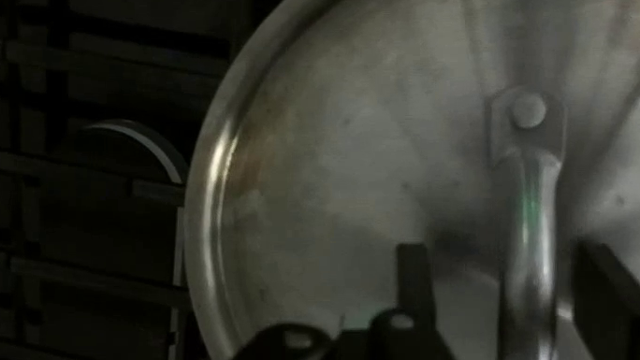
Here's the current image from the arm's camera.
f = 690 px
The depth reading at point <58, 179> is 34 centimeters.
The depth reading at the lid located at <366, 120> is 20 centimeters.
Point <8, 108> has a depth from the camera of 35 centimeters.
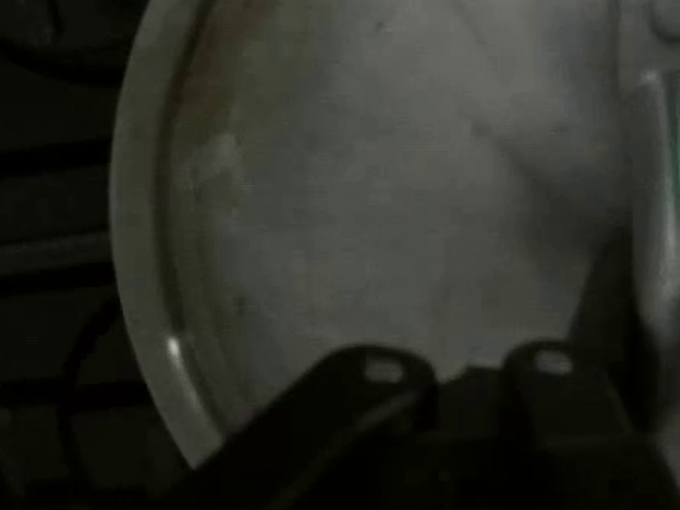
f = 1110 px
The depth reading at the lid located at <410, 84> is 19 centimeters.
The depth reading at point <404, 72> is 19 centimeters.
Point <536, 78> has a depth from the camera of 18 centimeters.
